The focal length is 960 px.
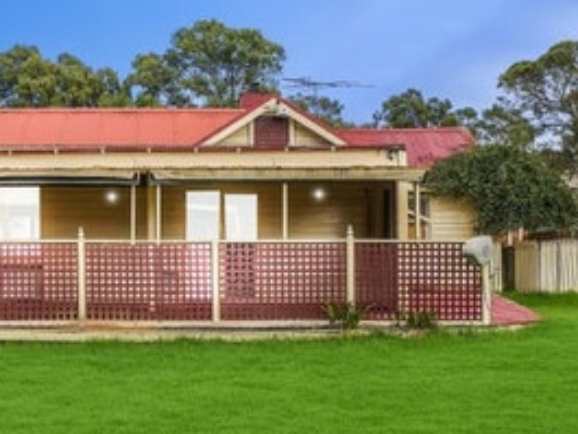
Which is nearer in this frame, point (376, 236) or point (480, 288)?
point (480, 288)

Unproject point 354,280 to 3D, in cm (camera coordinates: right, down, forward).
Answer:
(93, 92, 1440)

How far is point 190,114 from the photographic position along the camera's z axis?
71.4 feet

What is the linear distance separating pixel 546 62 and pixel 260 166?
33506mm

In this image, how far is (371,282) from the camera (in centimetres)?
1449

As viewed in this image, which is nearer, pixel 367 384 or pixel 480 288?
pixel 367 384

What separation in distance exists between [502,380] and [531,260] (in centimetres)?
1325

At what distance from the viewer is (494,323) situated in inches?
581

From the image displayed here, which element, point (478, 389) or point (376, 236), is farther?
point (376, 236)

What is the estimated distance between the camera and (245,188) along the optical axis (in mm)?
17751

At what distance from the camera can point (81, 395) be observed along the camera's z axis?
9230 millimetres

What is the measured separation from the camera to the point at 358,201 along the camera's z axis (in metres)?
19.0

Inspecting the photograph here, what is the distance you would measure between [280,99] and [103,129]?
401 centimetres

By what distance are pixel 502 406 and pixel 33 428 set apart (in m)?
4.13

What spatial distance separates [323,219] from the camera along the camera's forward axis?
18.8m

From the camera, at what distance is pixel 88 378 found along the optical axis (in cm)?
1030

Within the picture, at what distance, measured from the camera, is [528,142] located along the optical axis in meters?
45.5

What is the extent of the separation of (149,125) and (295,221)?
14.9 ft

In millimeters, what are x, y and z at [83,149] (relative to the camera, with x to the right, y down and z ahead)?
(-3579, -1180, 16493)

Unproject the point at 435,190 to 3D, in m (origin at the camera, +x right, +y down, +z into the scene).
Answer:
(3.56, -0.66, 24.54)

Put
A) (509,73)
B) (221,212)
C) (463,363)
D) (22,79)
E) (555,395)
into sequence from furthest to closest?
(509,73)
(22,79)
(221,212)
(463,363)
(555,395)

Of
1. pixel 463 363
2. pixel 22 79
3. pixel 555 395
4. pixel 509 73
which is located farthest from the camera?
pixel 509 73

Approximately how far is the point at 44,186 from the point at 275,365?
696 centimetres
